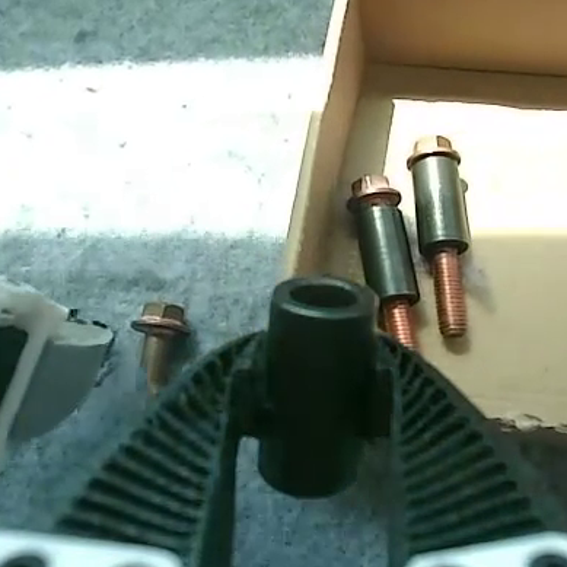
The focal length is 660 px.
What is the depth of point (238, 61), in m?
0.29
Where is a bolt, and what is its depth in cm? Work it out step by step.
Location: (442, 219)
Edge pixels: (430, 135), (458, 336)
Size in pixels = √((458 - 430)² + (336 - 135)²) = 203 px
Physical size ≈ 7.5 cm
Depth = focal length × physical size / size in pixels = 660 × 7.5 / 203 = 24.4 cm
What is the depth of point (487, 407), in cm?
22.0
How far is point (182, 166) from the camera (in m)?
0.27
